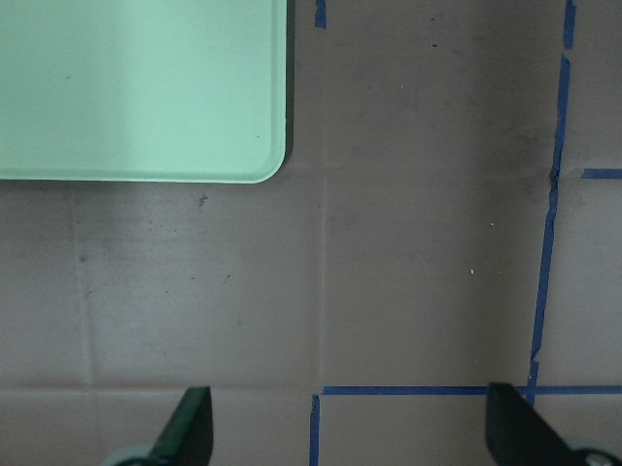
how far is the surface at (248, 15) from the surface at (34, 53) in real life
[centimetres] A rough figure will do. ~21 cm
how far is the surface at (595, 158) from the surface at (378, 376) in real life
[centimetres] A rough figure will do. ~32 cm
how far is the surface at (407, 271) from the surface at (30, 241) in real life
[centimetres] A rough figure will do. ~39 cm
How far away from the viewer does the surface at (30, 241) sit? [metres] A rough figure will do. ~0.46 m
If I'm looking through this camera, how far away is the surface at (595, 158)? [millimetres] ~453 mm
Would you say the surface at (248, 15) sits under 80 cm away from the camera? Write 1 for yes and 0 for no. 1
